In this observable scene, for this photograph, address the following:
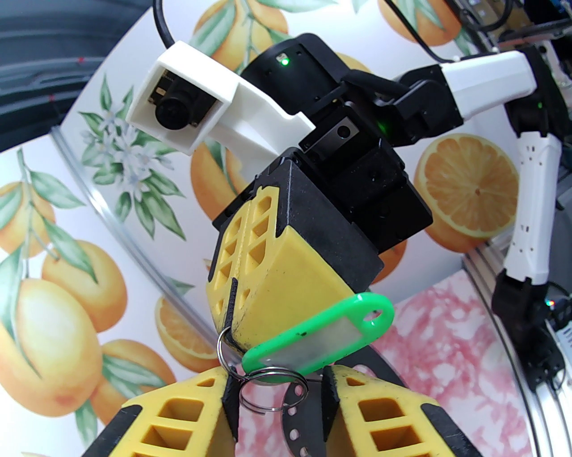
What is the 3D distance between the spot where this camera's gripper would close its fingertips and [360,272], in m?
0.048

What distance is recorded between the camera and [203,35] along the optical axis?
0.528 meters

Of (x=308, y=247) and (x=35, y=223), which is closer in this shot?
(x=308, y=247)

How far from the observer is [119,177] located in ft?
2.340

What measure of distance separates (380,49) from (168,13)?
47.5 cm

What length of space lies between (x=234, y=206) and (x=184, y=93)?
66 millimetres

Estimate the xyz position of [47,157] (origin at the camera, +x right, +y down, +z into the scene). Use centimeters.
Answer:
(-66.1, -20.5, 63.7)

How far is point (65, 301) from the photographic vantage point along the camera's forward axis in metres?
0.541

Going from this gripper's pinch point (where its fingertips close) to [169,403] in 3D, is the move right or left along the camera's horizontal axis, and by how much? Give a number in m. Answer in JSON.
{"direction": "left", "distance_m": 0.024}

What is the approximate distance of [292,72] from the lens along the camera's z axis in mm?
180

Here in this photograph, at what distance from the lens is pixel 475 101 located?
0.631 ft

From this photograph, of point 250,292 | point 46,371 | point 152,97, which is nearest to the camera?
point 250,292

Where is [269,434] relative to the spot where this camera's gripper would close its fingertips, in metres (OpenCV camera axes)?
(-0.015, 0.391, 0.436)

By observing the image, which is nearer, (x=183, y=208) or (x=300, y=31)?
(x=300, y=31)

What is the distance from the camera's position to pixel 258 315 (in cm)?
8.6

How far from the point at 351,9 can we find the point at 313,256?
589 mm

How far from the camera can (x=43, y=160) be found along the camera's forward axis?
623 millimetres

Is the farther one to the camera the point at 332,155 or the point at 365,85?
the point at 365,85

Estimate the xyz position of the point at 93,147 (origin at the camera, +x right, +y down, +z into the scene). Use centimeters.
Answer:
(-51.6, -22.8, 68.9)

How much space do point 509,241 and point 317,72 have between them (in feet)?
2.043

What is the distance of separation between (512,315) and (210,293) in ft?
1.289

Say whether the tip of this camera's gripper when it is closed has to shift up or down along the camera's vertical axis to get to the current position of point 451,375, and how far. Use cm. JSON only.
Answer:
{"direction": "down", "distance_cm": 19.9}

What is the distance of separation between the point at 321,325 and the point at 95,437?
26.35 inches

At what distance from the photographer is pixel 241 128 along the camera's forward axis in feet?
0.475

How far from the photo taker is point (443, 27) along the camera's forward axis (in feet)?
1.397

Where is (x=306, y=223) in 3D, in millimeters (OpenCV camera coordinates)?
(9, -2, 98)

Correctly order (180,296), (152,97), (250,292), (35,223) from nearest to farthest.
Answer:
(250,292), (152,97), (35,223), (180,296)
